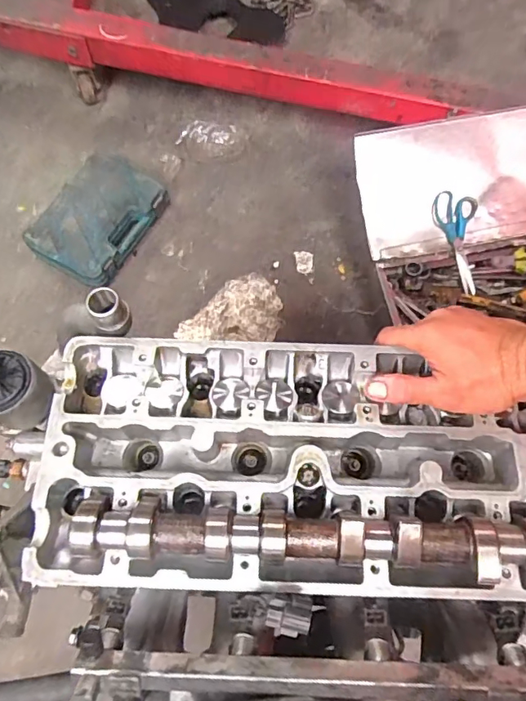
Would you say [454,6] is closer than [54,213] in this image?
No

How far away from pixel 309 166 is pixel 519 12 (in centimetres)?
78.7

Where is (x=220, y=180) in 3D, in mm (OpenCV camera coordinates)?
(-95, -386, 1129)

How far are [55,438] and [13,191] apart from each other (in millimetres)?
943

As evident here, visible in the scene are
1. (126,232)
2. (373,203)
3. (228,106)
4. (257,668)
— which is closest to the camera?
(257,668)

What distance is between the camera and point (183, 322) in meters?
1.026

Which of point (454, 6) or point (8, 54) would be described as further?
point (454, 6)

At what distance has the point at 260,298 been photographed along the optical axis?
3.431ft

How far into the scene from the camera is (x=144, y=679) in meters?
0.321

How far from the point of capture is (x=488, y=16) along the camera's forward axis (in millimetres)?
1348

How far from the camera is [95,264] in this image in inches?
40.21

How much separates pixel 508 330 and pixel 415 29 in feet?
4.097

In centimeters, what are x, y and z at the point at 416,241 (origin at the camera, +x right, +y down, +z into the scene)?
(29.7, -21.2, 96.8)

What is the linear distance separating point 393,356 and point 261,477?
150mm

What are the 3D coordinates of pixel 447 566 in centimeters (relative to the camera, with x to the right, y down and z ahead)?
(12.9, 15.1, 34.9)

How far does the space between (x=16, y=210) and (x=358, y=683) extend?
3.700 ft

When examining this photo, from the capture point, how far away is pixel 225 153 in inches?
45.68

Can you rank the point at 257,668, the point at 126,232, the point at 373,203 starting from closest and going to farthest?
the point at 257,668 → the point at 373,203 → the point at 126,232

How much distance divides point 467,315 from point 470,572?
192mm

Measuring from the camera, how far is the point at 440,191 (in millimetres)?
964

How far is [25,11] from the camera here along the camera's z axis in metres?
1.049

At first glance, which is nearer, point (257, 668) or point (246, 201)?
point (257, 668)

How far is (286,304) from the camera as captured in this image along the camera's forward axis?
3.427ft
